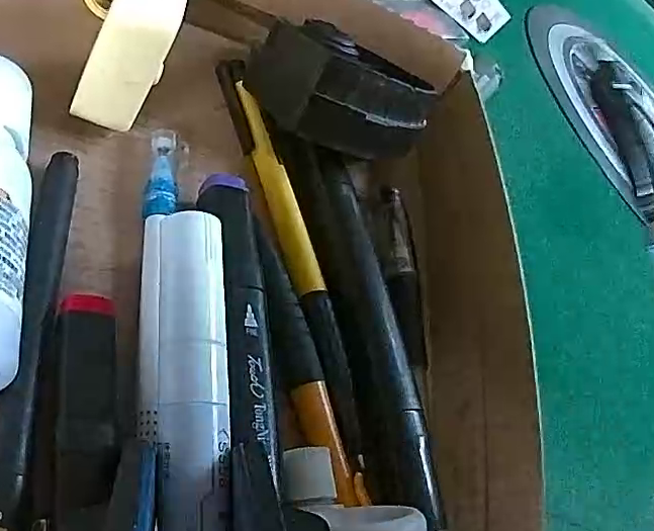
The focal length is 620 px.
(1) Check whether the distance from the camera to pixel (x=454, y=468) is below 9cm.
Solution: nope
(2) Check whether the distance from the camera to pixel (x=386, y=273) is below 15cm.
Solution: nope
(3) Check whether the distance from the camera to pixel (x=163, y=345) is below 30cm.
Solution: yep
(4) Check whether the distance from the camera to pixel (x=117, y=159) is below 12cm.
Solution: nope
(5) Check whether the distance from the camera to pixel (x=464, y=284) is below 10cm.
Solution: nope
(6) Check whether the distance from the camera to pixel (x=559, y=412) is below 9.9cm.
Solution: nope
